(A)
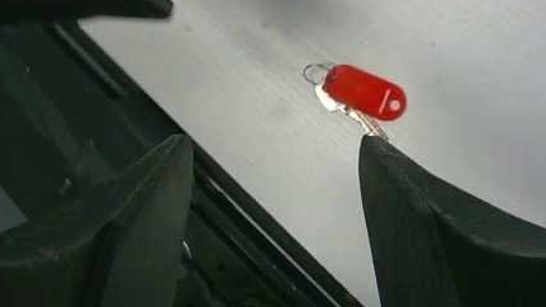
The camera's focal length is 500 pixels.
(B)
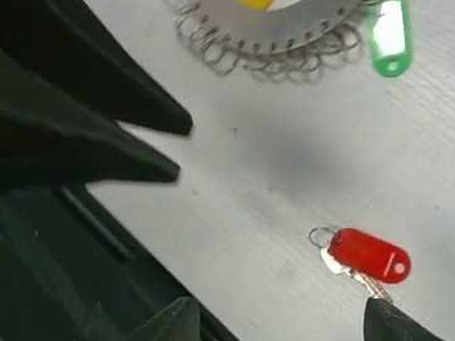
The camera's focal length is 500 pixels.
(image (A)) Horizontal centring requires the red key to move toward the left.
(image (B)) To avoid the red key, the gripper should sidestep left.
